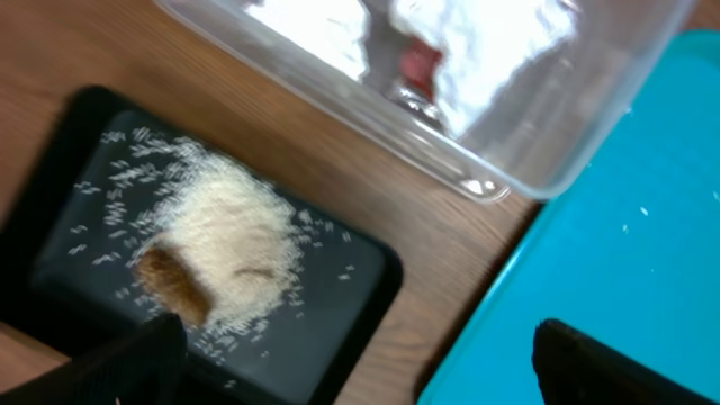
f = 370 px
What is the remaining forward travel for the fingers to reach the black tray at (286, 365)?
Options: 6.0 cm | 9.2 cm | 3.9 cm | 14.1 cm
14.1 cm
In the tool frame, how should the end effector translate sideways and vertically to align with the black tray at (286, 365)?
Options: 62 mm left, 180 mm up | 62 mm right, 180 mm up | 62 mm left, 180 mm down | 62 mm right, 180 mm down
62 mm left, 180 mm down
